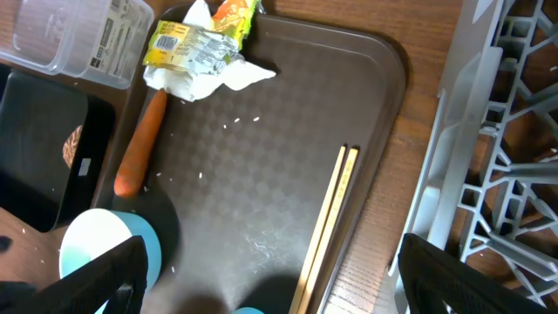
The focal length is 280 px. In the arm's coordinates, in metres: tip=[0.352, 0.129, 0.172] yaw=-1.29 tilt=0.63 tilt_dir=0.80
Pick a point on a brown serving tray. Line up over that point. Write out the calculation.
Brown serving tray: at (288, 113)
Where the gripper would land: (342, 212)
Error right in the picture ≈ -0.053 m
Error up in the picture ≈ 0.097 m
Picture right, in the arm's axes = (cos(yaw), sin(yaw)) = (cos(-1.29), sin(-1.29)) = (0.277, -0.961)
Picture up, in the arm's axes = (-sin(yaw), cos(yaw)) = (0.961, 0.277)
Move = error right × picture right + error up × picture up = -0.053 × (0.277, -0.961) + 0.097 × (0.961, 0.277) = (0.079, 0.078) m
Goal = tip + move = (0.352, 0.129) + (0.079, 0.078) = (0.431, 0.207) m
Distance to move = √(0.079² + 0.078²) = 0.111 m
Lined up already (within 0.02 m)? 0.111 ≥ 0.02, so no
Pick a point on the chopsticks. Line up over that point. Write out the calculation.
Chopsticks: at (327, 221)
Where the gripper would land: (342, 212)
Error right in the picture ≈ -0.015 m
Error up in the picture ≈ -0.009 m
Picture right, in the arm's axes = (cos(yaw), sin(yaw)) = (cos(-1.29), sin(-1.29)) = (0.277, -0.961)
Picture up, in the arm's axes = (-sin(yaw), cos(yaw)) = (0.961, 0.277)
Move = error right × picture right + error up × picture up = -0.015 × (0.277, -0.961) + (-0.009) × (0.961, 0.277) = (-0.013, 0.012) m
Goal = tip + move = (0.352, 0.129) + (-0.013, 0.012) = (0.339, 0.141) m
Distance to move = √((-0.013)² + 0.012²) = 0.018 m
Lined up already (within 0.02 m)? 0.018 < 0.02, so yes
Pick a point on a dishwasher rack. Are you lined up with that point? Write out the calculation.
Dishwasher rack: at (488, 201)
Where the gripper would land: (342, 212)
Error right in the picture ≈ 0.112 m
Error up in the picture ≈ 0.012 m
Picture right, in the arm's axes = (cos(yaw), sin(yaw)) = (cos(-1.29), sin(-1.29)) = (0.277, -0.961)
Picture up, in the arm's axes = (-sin(yaw), cos(yaw)) = (0.961, 0.277)
Move = error right × picture right + error up × picture up = 0.112 × (0.277, -0.961) + 0.012 × (0.961, 0.277) = (0.043, -0.104) m
Goal = tip + move = (0.352, 0.129) + (0.043, -0.104) = (0.395, 0.025) m
Distance to move = √(0.043² + (-0.104)²) = 0.113 m
Lined up (within 0.02 m)? 0.113 ≥ 0.02, so no
